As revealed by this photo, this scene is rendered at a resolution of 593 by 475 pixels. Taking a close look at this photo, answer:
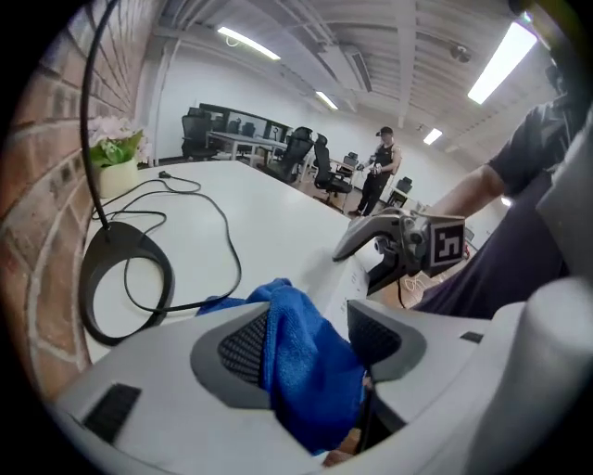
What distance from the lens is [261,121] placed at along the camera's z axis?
3.218 meters

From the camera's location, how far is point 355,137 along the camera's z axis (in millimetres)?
4058

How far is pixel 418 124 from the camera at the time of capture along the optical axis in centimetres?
283.6

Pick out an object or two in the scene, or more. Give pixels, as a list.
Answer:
- cloth [296,320]

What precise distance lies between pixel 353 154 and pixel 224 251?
469.9 cm

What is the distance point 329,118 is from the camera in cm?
419.8

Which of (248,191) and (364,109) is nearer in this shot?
(248,191)

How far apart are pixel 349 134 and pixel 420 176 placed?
2.665 meters

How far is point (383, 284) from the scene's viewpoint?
7.62 inches

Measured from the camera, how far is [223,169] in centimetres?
48.8

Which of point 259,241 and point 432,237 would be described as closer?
point 432,237

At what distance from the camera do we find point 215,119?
2.357 m

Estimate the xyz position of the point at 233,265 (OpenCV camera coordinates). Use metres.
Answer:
(-0.106, 0.049, 0.183)

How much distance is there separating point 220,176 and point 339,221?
1.415 ft

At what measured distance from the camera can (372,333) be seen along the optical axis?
0.200 ft

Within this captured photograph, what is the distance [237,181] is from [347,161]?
4.296m

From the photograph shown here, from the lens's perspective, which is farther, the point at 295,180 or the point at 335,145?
the point at 335,145

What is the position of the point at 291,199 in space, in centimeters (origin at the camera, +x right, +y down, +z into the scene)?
(-5.2, -9.9, 43.1)
